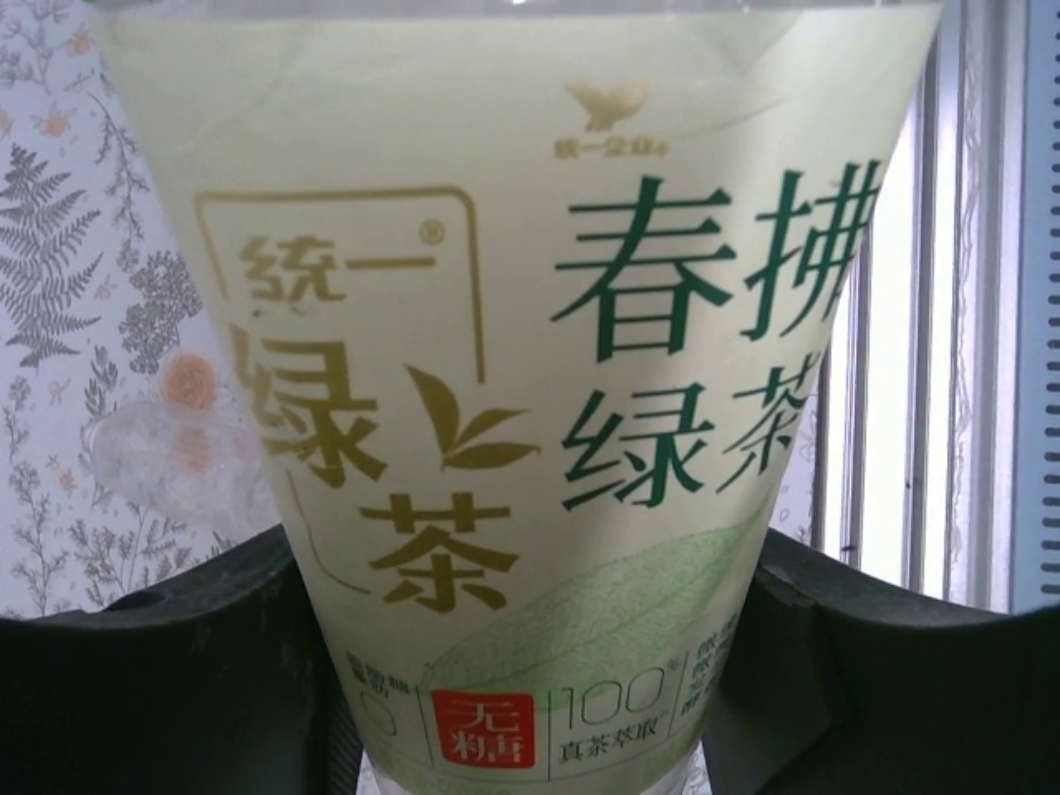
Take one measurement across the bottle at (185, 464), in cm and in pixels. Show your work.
Physical size ≈ 7.2 cm
Opposite edges: (165, 514), (207, 411)
Apparent size = √((207 − 165)² + (514 − 411)²) = 111 px
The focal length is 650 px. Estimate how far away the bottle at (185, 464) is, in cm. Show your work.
Distance = focal length × physical size / apparent size = 650 × 7.2 / 111 = 42.2 cm
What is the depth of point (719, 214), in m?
0.050
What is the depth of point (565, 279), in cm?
5.0
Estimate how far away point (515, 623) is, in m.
0.067
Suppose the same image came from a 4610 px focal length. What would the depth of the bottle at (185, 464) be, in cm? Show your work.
Distance = focal length × physical size / apparent size = 4610 × 7.2 / 111 = 299.0 cm
